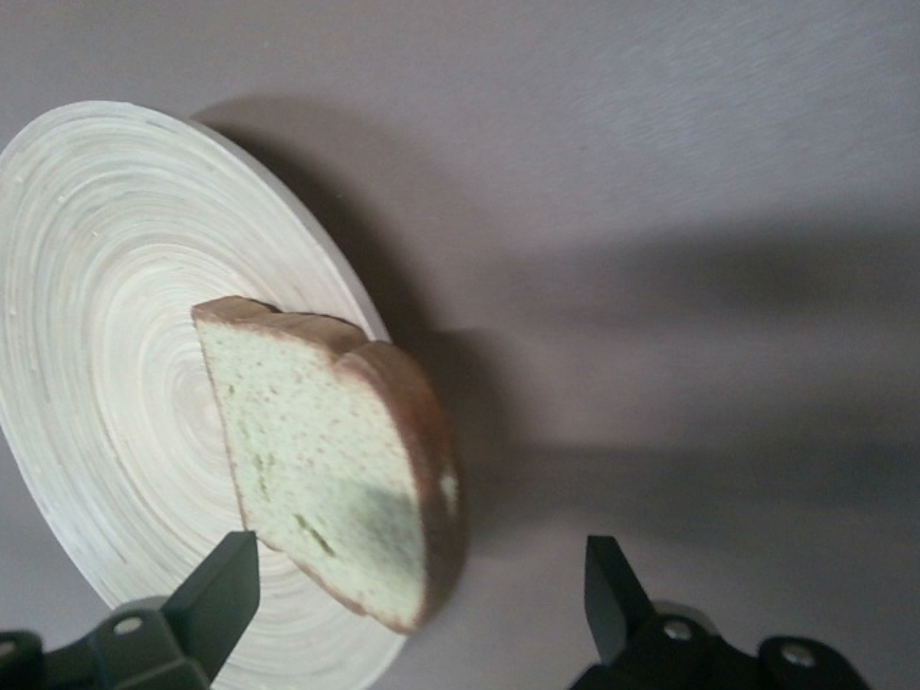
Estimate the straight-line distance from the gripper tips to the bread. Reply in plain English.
From the fingertips, the distance to the bread comes to 49 millimetres.

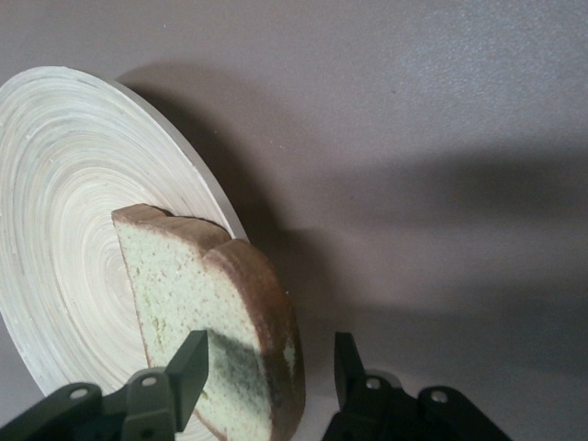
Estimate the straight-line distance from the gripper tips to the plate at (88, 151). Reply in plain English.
From the fingertips, the distance to the plate comes to 180 millimetres.

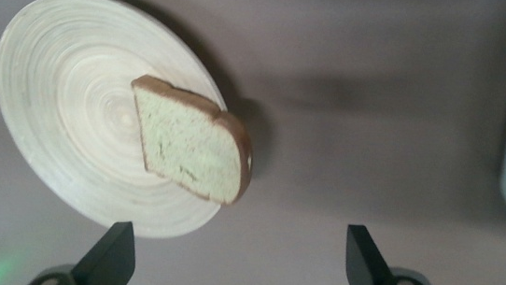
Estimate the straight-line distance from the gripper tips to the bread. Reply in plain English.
From the fingertips, the distance to the bread comes to 203 millimetres.

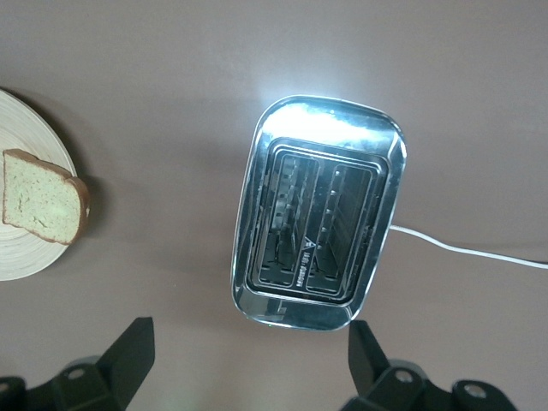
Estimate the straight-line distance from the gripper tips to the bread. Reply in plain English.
From the fingertips, the distance to the bread comes to 446 millimetres.

